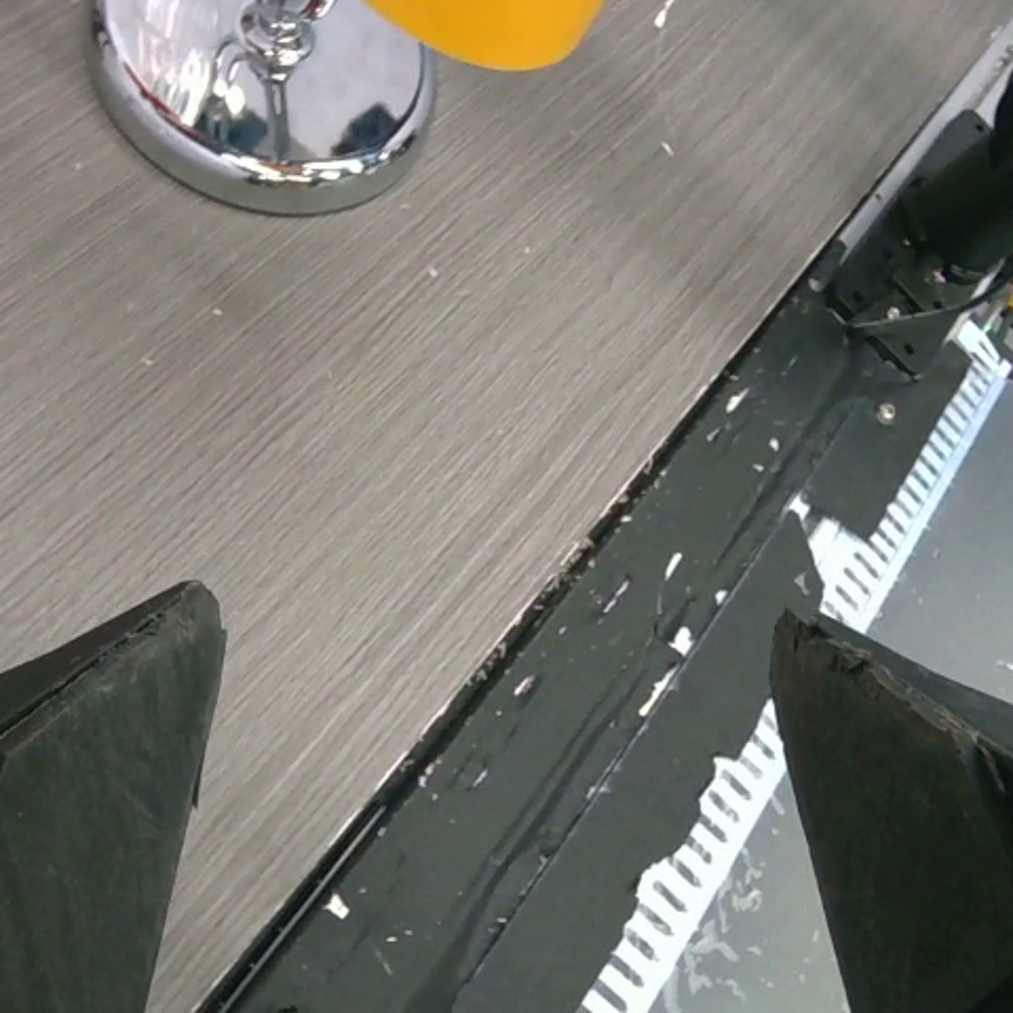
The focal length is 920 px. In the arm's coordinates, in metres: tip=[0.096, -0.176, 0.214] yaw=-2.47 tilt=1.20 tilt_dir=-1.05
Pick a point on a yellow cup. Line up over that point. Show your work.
Yellow cup: pixel (522, 47)
Going straight down, the gripper lands at: (304, 715)
Gap right in the image: about 0.013 m
Gap up in the image: about 0.143 m
Image right, in the arm's axes = (cos(yaw), sin(yaw)) = (cos(-2.47), sin(-2.47)) = (-0.783, -0.622)
Image up, in the arm's axes = (-sin(yaw), cos(yaw)) = (0.622, -0.783)
Move = gap right * image right + gap up * image up = 0.013 * (-0.783, -0.622) + 0.143 * (0.622, -0.783) = (0.079, -0.120) m
Target = tip + move = (0.096, -0.176) + (0.079, -0.120) = (0.175, -0.296) m
Length of the move = sqrt(0.079^2 + (-0.120)^2) = 0.144 m
Lined up already (within 0.02 m)? 0.144 >= 0.02, so no
